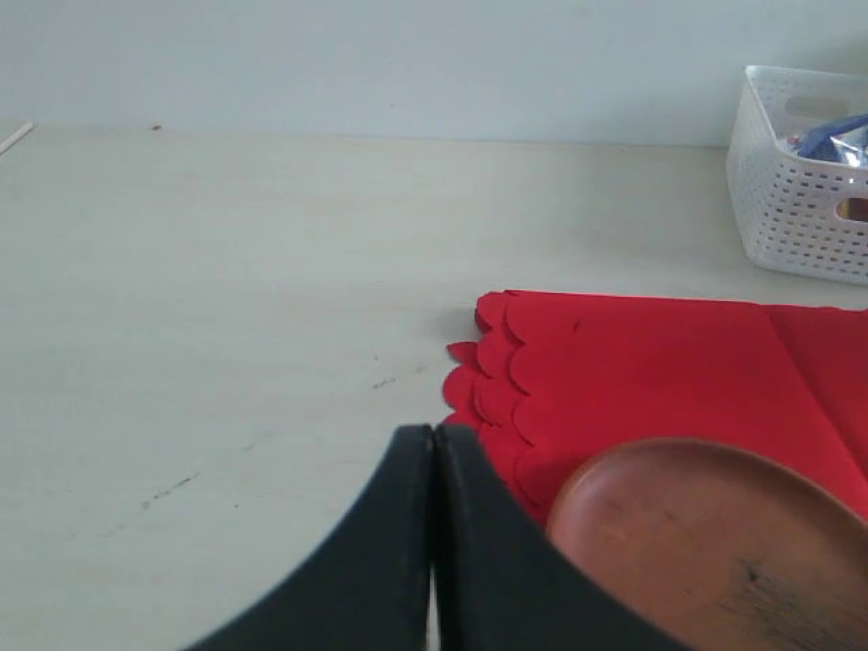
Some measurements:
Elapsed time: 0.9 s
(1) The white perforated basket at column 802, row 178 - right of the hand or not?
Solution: yes
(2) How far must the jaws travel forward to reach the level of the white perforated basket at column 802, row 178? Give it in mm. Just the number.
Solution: 331
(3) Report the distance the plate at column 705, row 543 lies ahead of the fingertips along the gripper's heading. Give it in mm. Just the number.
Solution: 130
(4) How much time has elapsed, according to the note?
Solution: The elapsed time is 0.9 s.
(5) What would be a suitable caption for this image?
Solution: A brown plate and a red scalloped cloth on a pale tabletop, seen from a gripper's camera.
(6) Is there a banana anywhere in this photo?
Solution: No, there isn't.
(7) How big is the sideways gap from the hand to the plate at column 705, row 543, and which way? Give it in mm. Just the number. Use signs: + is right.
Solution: 115
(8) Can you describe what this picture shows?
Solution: A dark gripper points over a pale, scuffed tabletop with a red scalloped cloth, a round brown dish and a white perforated basket on the right.
